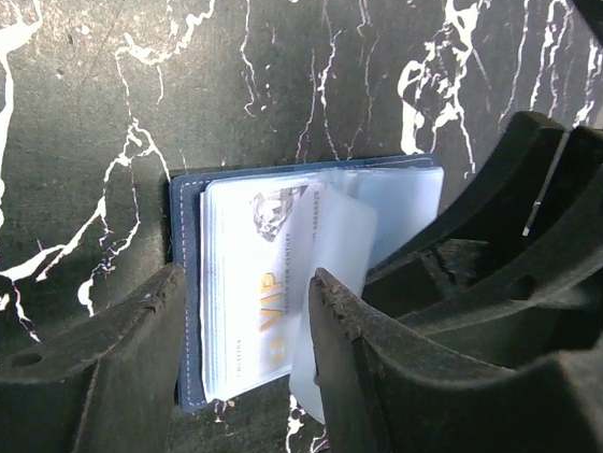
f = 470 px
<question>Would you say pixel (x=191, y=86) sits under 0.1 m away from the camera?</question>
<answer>no</answer>
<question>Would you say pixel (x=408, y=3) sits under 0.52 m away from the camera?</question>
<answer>yes</answer>
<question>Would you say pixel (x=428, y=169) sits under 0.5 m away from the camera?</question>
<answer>yes</answer>
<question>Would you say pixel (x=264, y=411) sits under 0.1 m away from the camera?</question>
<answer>no</answer>
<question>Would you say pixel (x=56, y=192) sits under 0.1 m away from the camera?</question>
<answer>no</answer>
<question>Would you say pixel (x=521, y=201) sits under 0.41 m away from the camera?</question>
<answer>yes</answer>
